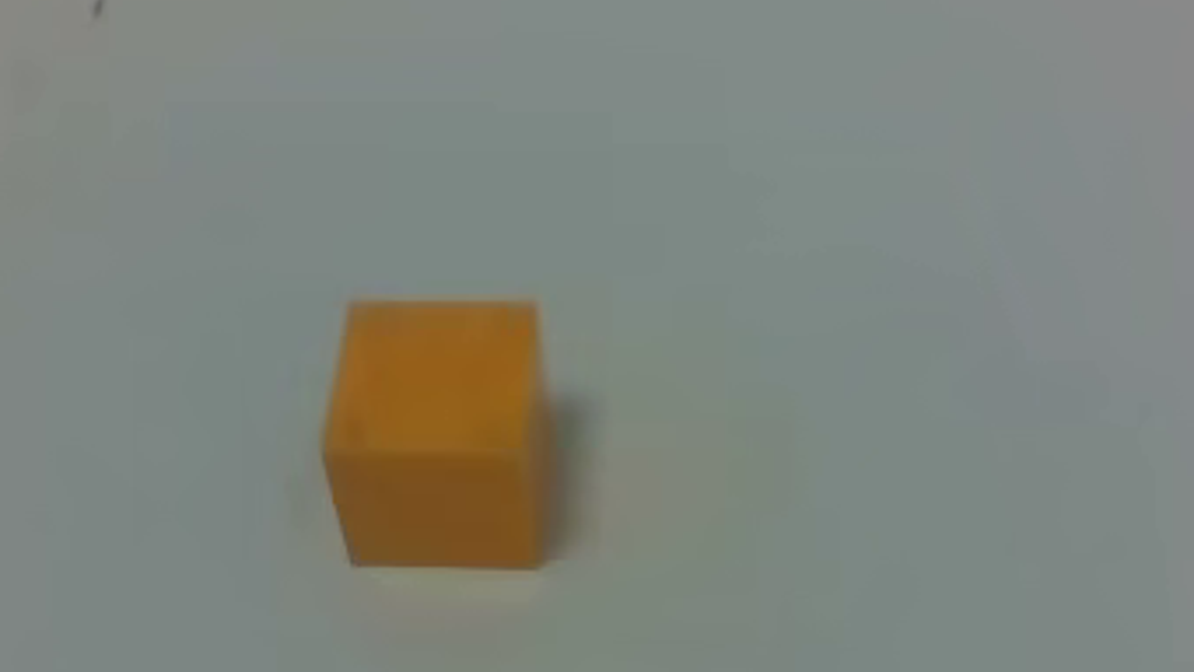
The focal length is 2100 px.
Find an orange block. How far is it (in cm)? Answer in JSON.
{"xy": [435, 435], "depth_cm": 41.0}
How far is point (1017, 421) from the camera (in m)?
0.452
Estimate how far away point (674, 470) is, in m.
0.451
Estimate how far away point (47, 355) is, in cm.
48.9
